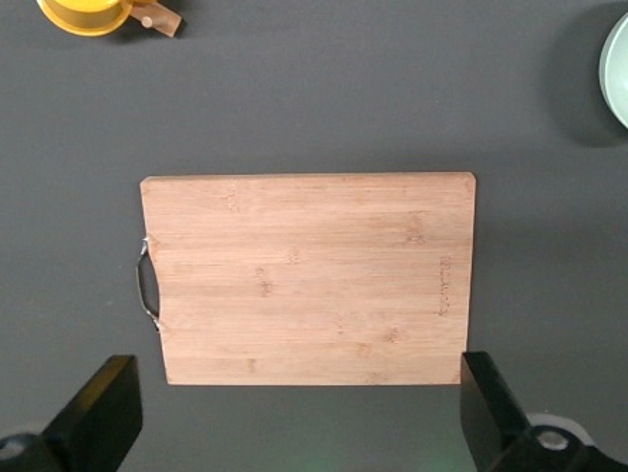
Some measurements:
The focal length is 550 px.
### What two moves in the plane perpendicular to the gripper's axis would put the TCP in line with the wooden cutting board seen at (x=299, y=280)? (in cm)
Left: 3.0 centimeters; down: 7.8 centimeters.

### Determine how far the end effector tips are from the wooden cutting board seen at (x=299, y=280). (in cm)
Around 41.3 centimeters.

